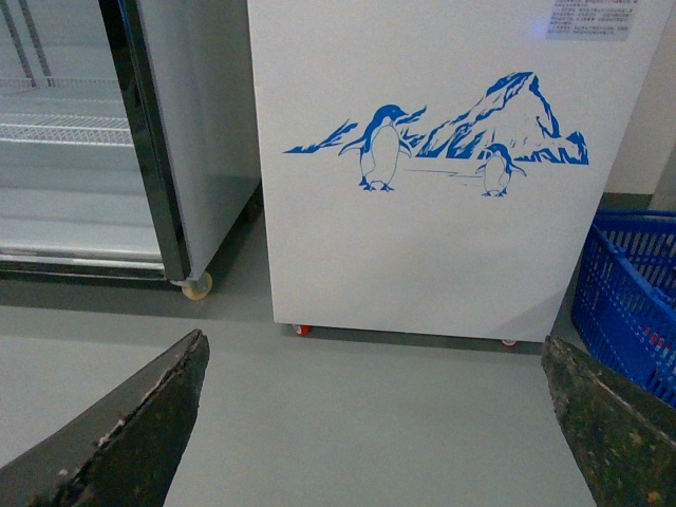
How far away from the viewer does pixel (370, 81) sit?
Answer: Depth: 54.8 centimetres.
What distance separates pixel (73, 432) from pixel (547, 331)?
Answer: It comes to 78.2 centimetres.
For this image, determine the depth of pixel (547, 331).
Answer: Estimated at 72.7 centimetres.
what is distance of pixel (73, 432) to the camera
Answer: 6.7 centimetres, roughly.
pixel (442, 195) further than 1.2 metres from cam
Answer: no
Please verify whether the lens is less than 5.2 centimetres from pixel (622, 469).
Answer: no
